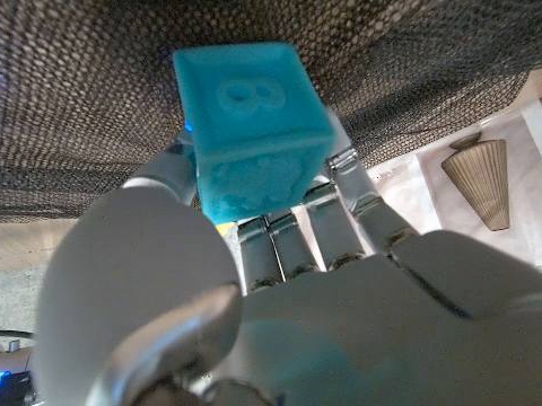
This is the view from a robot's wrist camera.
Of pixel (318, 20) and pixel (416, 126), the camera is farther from pixel (416, 126).
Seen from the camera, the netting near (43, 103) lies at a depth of 116 mm.
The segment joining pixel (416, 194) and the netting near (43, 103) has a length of 512 mm.
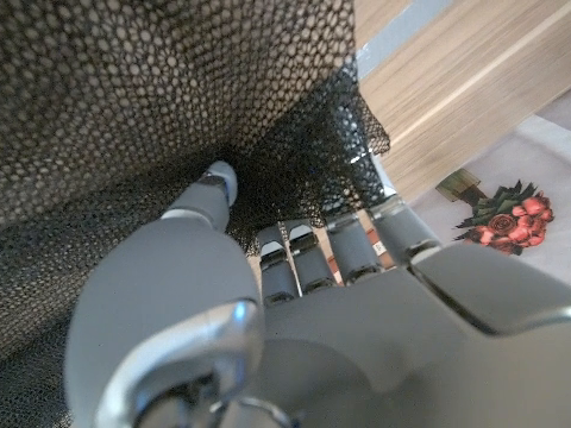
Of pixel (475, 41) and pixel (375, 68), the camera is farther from pixel (475, 41).
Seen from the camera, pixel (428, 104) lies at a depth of 217 mm.
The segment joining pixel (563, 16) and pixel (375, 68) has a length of 178 mm.
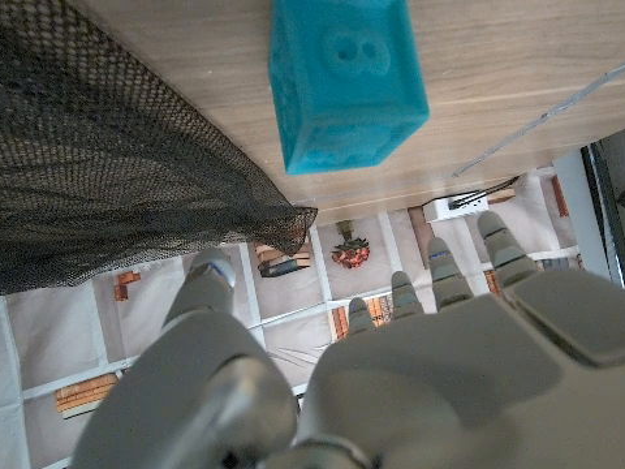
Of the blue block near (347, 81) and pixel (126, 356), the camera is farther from pixel (126, 356).
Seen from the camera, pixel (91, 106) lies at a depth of 164 mm.
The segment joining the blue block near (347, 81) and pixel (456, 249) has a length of 724 mm.
